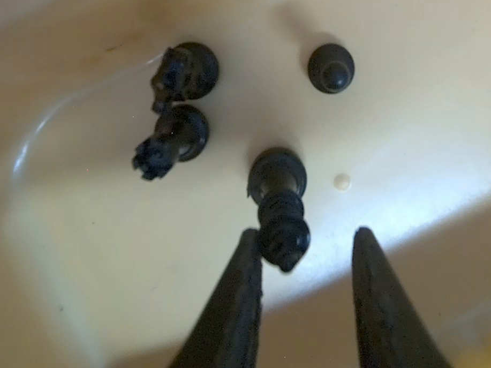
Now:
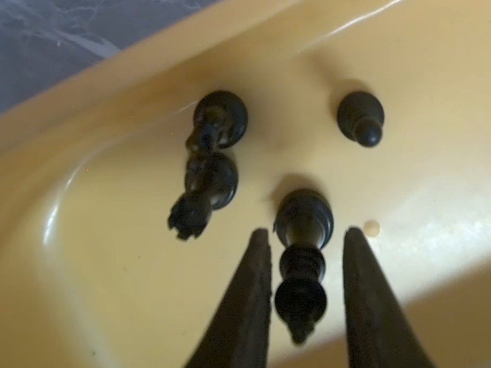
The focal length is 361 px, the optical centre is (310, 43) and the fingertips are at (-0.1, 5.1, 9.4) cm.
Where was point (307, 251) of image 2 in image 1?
[283, 198]
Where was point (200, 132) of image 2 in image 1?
[165, 69]
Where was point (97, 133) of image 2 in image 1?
[62, 80]
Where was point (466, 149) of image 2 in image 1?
[436, 103]
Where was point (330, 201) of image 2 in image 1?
[302, 156]
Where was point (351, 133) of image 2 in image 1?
[319, 78]
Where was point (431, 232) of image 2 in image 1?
[402, 185]
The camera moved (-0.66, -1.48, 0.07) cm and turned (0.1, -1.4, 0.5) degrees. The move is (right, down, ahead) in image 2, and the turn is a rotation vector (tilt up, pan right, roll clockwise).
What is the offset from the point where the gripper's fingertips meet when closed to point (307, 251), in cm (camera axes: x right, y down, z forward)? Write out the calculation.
Match in image 1: (283, 198)
Lens distortion: small
With the camera's turn undone = (283, 198) rotated by (-0.1, 1.4, -0.5) degrees = (293, 199)
Shift in y = 199 - 251 = -52 px
Pixels from centre = 199 - 43 = 156 px
Depth = (focal length * move down - pixels from centre * move ahead) / shift = (361 * (-1.48) - 156 * 0.07) / (-52) = (-534.28 - 10.92) / (-52) = -545.2 / (-52) = 10.5 cm
Right of the camera ~ -0.1 cm
Down from the camera ~ 5.7 cm
Offset = (right, down, depth) - fingertips = (-0.1, 5.7, 10.5) - (-0.1, 5.1, 9.4) = (0.0, 0.6, 1.1) cm
Between the fingers? maybe
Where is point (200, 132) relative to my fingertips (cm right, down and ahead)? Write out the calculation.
Match in image 1: (165, 69)
Lens distortion: small
With the camera's turn undone = (165, 69) rotated by (-0.1, 1.4, -0.5) degrees = (175, 71)
Shift in y = 71 - 132 = -61 px
Pixels from centre = 71 - 43 = 28 px
Depth = (focal length * move down - pixels from centre * move ahead) / shift = (361 * (-1.48) - 28 * 0.07) / (-61) = (-534.28 - 1.96) / (-61) = -536.24 / (-61) = 8.8 cm
Right of the camera ~ -2.7 cm
Down from the camera ~ 2.0 cm
Offset = (right, down, depth) - fingertips = (-2.7, 2.0, 8.8) - (-0.1, 5.1, 9.4) = (-2.6, -3.1, -0.6) cm
Between the fingers? no
